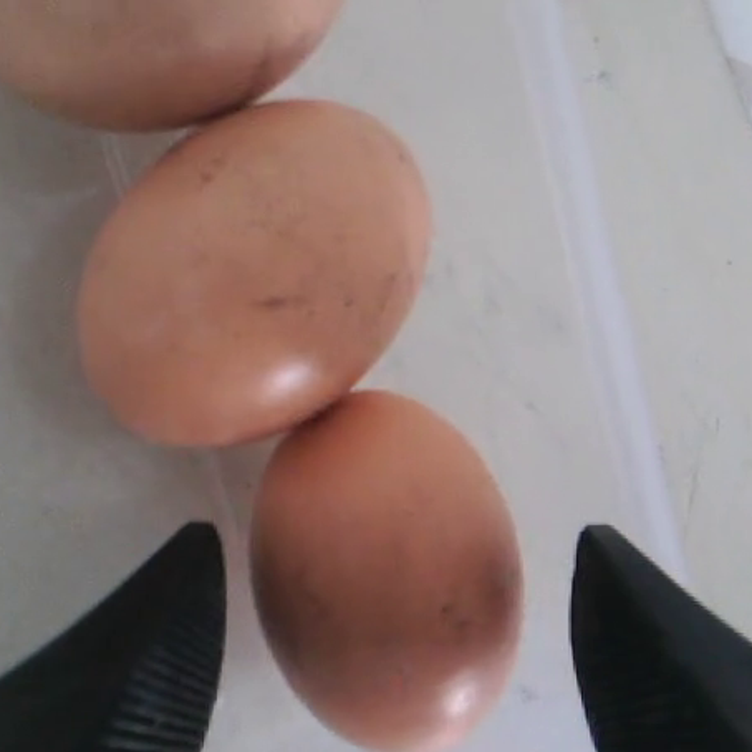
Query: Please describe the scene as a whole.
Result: Brown eggs with small dark marks on their shells rest in a line on a pale, slightly marked surface, and the one at the upper left is only partly in view. Two dark, ridged gripper fingers enter from the lower corners, on either side of the nearest egg. A light strip runs along the surface on the right.
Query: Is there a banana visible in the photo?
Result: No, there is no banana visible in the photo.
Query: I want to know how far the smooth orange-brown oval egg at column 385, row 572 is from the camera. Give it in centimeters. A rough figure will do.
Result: 11 cm
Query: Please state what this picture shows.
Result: The picture shows three brown eggs lying on a pale surface, with the dark, ridged fingers of a gripper at the lower edge.
